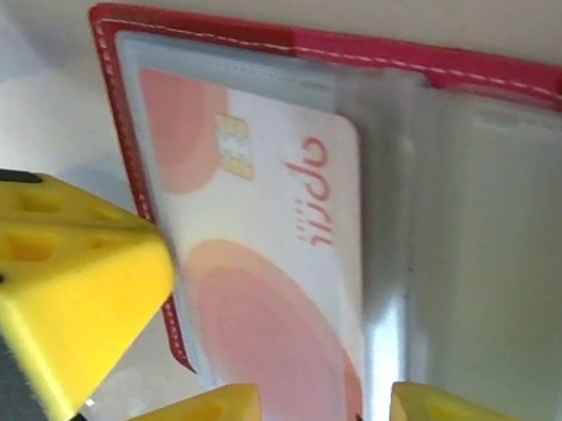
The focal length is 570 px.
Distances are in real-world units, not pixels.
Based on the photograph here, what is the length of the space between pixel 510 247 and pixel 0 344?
0.091 metres

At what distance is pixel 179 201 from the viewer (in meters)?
0.123

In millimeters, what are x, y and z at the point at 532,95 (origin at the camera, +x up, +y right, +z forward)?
(14, 30, 66)

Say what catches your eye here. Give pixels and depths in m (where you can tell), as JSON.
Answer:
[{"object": "whitish credit card", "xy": [278, 264], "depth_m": 0.107}, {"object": "clear sleeve", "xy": [397, 295]}]

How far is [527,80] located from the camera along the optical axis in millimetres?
66

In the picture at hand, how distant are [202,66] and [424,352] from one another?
0.062 meters

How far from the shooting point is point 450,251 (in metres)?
0.085

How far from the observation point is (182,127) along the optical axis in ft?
0.364

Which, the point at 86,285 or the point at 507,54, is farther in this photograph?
the point at 86,285

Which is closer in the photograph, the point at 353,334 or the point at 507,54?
the point at 507,54

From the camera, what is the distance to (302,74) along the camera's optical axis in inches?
3.36

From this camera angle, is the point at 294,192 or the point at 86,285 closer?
the point at 294,192

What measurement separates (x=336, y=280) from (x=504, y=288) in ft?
0.091

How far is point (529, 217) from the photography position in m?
0.074

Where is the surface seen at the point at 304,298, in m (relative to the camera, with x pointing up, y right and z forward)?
(-0.016, 0.004, 0.105)

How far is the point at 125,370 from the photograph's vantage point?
23.8 cm

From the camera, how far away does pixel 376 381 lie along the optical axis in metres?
0.102

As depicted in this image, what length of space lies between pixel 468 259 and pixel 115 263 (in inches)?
2.87
